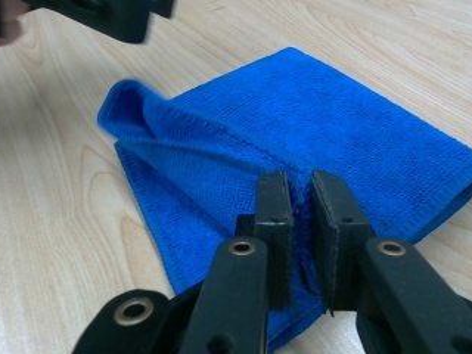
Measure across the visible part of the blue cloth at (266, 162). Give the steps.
Real span ≈ 14.0 cm
Edge pixels: (158, 247), (364, 87)
Span in the image = √((364 - 158)² + (247 - 87)²) = 261 px
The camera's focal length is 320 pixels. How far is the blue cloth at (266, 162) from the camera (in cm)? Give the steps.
Depth = focal length · real span / span in the image = 320 · 14.0 / 261 = 17.2 cm
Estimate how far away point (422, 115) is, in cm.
19.9
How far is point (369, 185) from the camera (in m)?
0.145
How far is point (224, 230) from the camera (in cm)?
13.9
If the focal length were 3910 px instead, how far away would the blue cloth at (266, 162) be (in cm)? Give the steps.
Depth = focal length · real span / span in the image = 3910 · 14.0 / 261 = 209.7 cm
